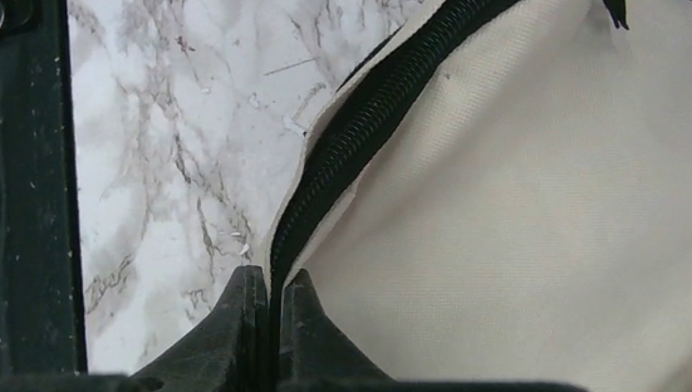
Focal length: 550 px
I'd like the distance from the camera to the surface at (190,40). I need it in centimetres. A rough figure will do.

The camera is 32 cm from the surface at (190,40).

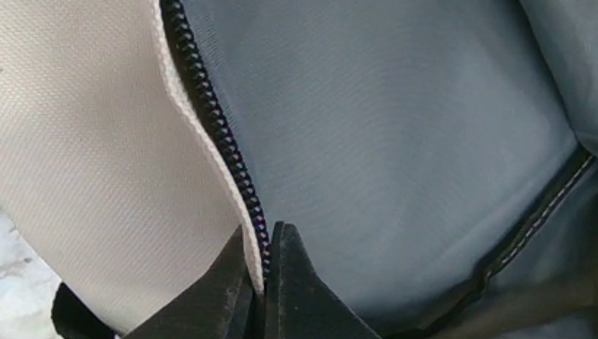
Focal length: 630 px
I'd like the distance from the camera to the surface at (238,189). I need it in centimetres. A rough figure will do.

The camera is 12 cm from the surface at (238,189).

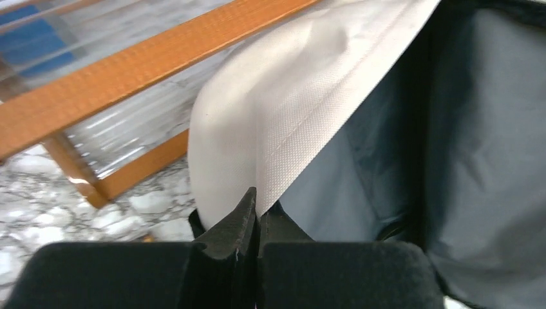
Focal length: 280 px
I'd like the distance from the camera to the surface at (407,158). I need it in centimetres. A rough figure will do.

The camera is 30 cm from the surface at (407,158).

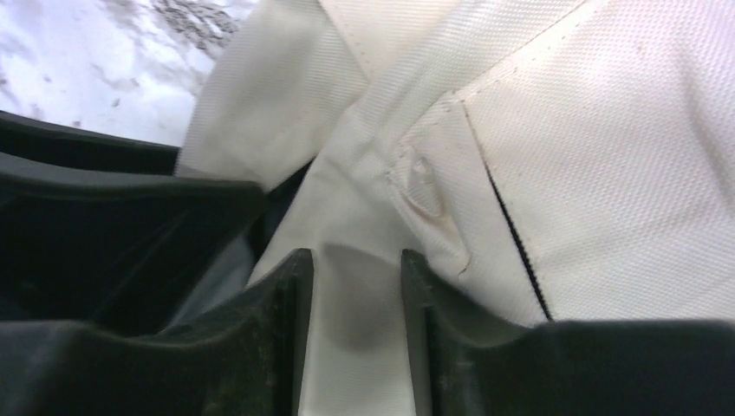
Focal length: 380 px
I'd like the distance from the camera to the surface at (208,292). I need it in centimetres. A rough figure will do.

The camera is 14 cm from the surface at (208,292).

